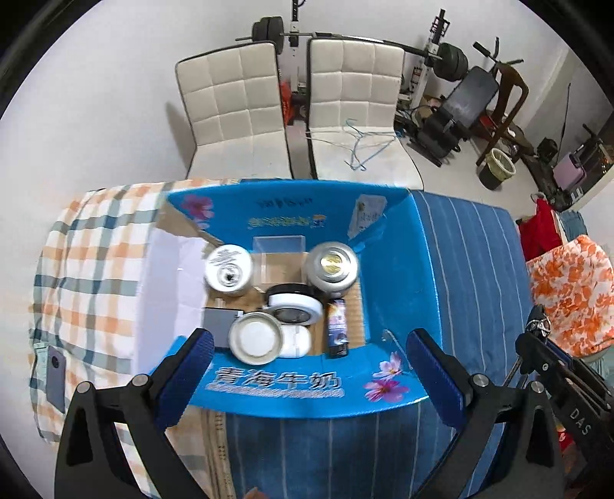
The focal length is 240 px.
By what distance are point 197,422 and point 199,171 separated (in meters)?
0.84

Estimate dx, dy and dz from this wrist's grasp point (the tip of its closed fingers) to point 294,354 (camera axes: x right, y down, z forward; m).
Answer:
(-0.017, 0.080, 0.144)

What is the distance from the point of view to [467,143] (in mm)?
1531

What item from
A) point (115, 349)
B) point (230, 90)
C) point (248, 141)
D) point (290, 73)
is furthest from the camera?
point (290, 73)

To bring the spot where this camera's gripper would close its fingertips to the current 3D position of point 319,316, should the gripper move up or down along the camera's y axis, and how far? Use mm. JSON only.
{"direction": "down", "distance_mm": 32}

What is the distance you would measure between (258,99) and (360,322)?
85.9 cm

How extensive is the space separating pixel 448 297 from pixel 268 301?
10.90 inches

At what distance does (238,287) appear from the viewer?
286 mm

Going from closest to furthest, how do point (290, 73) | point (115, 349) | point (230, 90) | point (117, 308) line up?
point (115, 349)
point (117, 308)
point (230, 90)
point (290, 73)

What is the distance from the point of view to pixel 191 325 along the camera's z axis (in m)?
0.29

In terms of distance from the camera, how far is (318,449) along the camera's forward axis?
244 mm

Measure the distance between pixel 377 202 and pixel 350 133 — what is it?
744 millimetres

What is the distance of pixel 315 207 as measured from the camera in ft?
0.94

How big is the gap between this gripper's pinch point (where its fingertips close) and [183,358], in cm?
7.2

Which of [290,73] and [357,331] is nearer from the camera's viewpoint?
[357,331]

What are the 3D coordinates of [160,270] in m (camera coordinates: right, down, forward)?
(-0.186, 0.012, 0.252)

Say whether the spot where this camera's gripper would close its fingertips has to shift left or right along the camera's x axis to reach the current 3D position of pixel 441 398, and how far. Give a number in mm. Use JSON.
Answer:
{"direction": "right", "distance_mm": 51}

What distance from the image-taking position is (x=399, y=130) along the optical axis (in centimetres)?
148.1

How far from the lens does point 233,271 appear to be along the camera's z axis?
293 mm

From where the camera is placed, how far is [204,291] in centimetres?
31.4

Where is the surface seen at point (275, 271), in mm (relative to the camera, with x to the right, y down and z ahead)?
(-48, 15, 333)

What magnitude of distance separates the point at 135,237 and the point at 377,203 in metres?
0.42

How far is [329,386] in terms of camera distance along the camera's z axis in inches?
8.83

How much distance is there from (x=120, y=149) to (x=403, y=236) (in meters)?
0.88

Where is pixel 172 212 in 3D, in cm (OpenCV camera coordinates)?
(-18.1, -6.4, 27.0)

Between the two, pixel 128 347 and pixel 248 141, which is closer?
pixel 128 347
